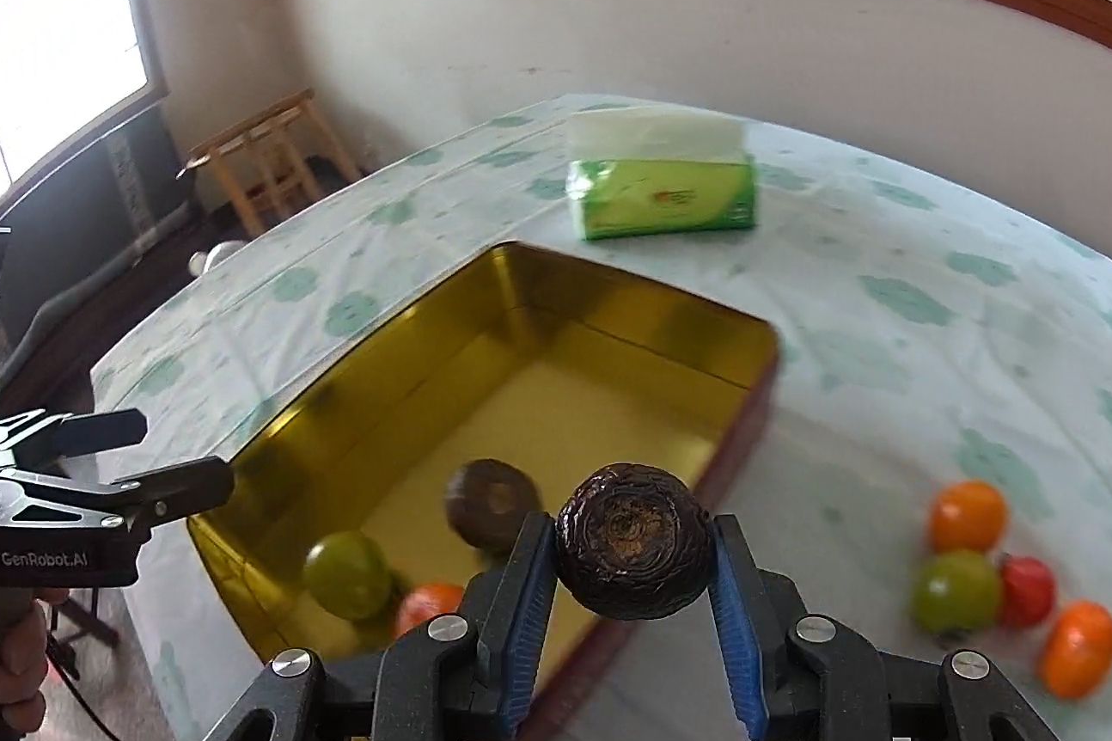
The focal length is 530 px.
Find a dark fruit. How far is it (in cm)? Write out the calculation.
Pixel: (633, 551)
Edges: (558, 541), (711, 541)
Span in pixels = 711 - 558 = 153 px
True span ≈ 3.2 cm
Depth = focal length * true span / span in pixels = 530 * 3.2 / 153 = 11.1 cm
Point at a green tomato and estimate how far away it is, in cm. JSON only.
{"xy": [958, 590], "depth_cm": 15.3}
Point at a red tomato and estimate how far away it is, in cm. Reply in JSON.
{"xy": [1029, 586], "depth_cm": 15.3}
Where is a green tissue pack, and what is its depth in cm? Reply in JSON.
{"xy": [648, 171], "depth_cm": 34.9}
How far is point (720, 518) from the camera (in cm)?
11.5
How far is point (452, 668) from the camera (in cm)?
7.1
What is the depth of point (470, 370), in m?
0.290
